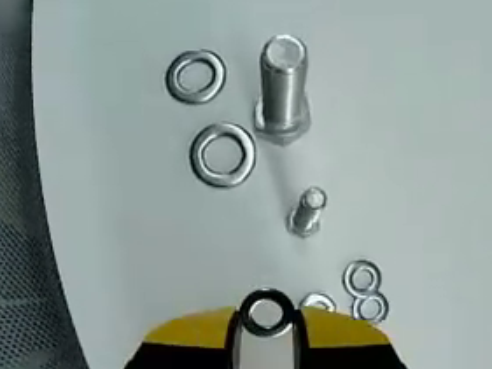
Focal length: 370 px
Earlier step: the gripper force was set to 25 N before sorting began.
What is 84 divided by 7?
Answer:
12
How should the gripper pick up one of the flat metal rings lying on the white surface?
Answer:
Grip it gently by its outer edge and lift it straight up so it doesn't slip.
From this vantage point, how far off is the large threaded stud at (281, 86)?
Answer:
0.154 m.
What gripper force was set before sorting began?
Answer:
25 N
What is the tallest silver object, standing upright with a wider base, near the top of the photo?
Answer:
It is a metal bolt standing on its head.
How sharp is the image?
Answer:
Slightly soft and blurry
